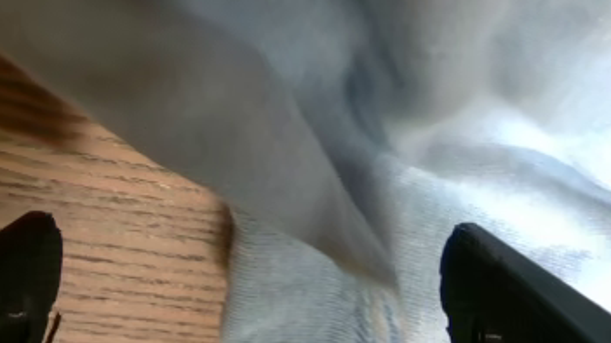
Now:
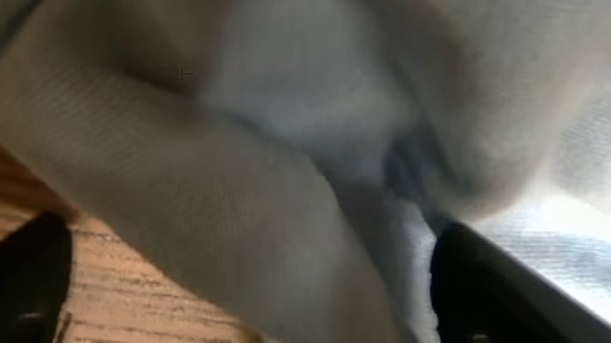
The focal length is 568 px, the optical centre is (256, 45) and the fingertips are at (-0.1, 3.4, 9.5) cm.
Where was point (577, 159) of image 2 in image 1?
[510, 64]
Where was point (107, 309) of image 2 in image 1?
[87, 225]
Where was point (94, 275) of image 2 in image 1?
[75, 194]
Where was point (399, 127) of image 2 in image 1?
[354, 41]
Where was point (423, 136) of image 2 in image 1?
[375, 45]
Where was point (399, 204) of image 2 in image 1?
[358, 117]
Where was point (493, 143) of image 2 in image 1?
[430, 37]
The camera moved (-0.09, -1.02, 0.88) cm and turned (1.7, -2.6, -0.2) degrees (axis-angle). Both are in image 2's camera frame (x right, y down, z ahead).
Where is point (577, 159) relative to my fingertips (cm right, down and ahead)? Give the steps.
Same point in image 1: (510, 64)
Lens distortion: small
Without the rotation = (510, 64) rotated by (-1.7, 2.6, 0.2) degrees = (542, 82)
Parallax in y = 82 - 159 = -77 px
Pixels from centre = 82 - 45 = 37 px
Depth = (focal length * move down - pixels from centre * move ahead) / parallax = (568 * (-1.02) - 37 * 0.88) / (-77) = (-579.36 - 32.56) / (-77) = -611.92 / (-77) = 7.9 cm
Right of the camera = (x - centre x) * depth / focal length = (577 - 256) * 7.9 / 568 = 4.5 cm
Down from the camera = (y - centre y) * depth / focal length = (159 - 45) * 7.9 / 568 = 1.6 cm
From the fingertips = (right, down, depth) - fingertips = (4.5, 1.6, 7.9) - (-0.1, 3.4, 9.5) = (4.6, -1.8, -1.6) cm
Would closing now pinch that exact spot? no
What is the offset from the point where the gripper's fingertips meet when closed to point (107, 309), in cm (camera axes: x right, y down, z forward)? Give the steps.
Same point in image 1: (87, 225)
Lens distortion: small
Without the rotation = (87, 225) rotated by (-1.7, 2.6, 0.2) degrees = (113, 241)
Parallax in y = 241 - 309 = -68 px
Pixels from centre = 241 - 45 = 196 px
Depth = (focal length * move down - pixels from centre * move ahead) / parallax = (568 * (-1.02) - 196 * 0.88) / (-68) = (-579.36 - 172.48) / (-68) = -751.84 / (-68) = 11.1 cm
Right of the camera = (x - centre x) * depth / focal length = (107 - 256) * 11.1 / 568 = -2.9 cm
Down from the camera = (y - centre y) * depth / focal length = (309 - 45) * 11.1 / 568 = 5.2 cm
From the fingertips = (right, down, depth) - fingertips = (-2.9, 5.2, 11.1) - (-0.1, 3.4, 9.5) = (-2.8, 1.8, 1.6) cm
Would closing now pinch that exact spot? no
